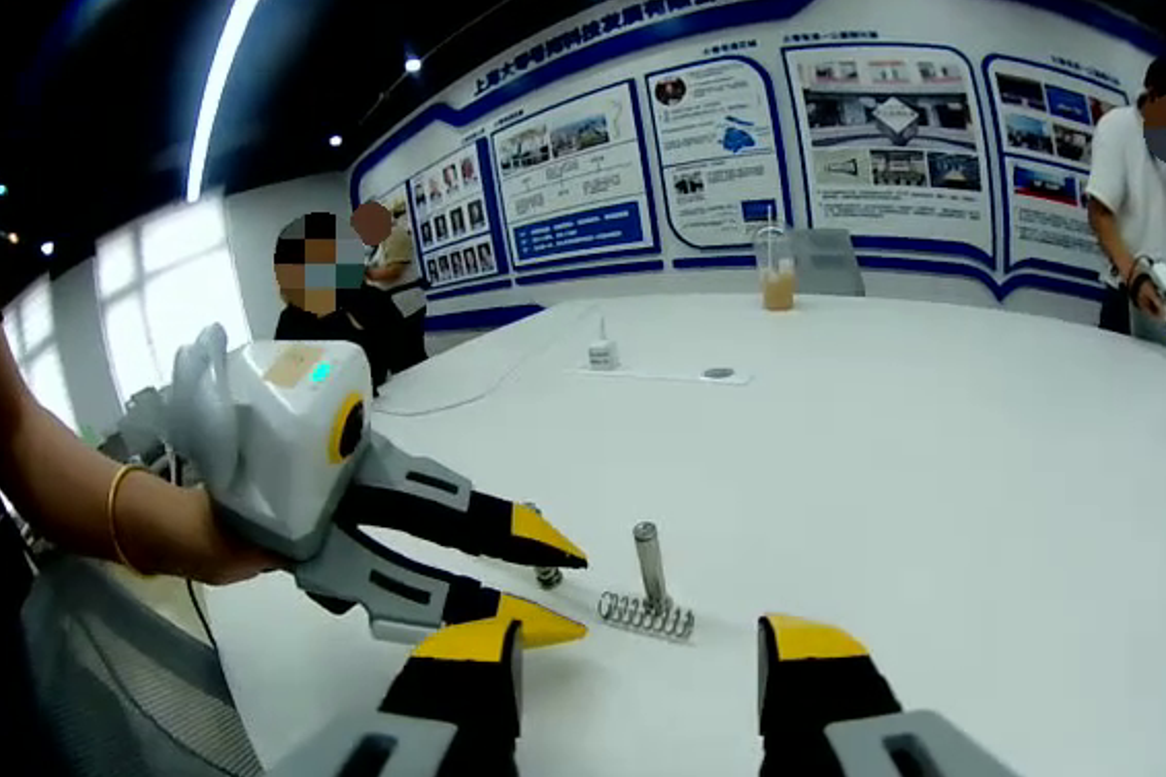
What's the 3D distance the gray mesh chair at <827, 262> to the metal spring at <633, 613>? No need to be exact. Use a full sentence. A straight line from the gray mesh chair at <827, 262> to the metal spring at <633, 613> would be 69 inches long.
